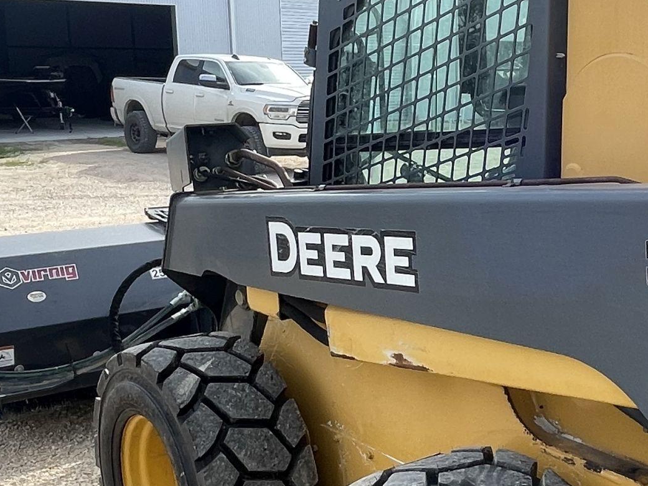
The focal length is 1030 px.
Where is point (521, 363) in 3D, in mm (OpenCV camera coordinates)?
(395, 242, 2029)

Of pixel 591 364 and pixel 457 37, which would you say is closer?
pixel 591 364

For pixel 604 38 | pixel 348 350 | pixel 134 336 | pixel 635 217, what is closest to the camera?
pixel 635 217

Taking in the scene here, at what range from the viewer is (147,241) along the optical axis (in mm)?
5543

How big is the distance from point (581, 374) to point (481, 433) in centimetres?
60

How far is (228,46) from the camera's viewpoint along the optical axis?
83.8 ft

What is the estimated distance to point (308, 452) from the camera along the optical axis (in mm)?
3064

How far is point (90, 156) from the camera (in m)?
20.4

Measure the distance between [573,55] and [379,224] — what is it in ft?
1.86

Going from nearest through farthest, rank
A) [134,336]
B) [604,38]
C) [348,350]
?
[604,38] < [348,350] < [134,336]

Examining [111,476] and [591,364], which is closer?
[591,364]

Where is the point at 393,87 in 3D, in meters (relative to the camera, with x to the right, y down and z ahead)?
(0.19, -0.41, 2.74)

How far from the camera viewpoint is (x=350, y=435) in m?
3.02

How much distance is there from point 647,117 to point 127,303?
365cm

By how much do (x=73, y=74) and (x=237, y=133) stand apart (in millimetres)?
30302

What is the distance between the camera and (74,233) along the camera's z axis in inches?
224

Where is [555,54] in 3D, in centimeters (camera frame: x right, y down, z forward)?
(50, -41, 220)

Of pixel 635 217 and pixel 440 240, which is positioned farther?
pixel 440 240

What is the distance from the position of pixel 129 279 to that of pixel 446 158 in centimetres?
270

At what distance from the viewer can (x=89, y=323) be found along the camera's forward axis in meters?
5.15

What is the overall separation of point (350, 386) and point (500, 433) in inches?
27.2

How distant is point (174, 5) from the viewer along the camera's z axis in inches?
981

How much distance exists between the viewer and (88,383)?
516 centimetres
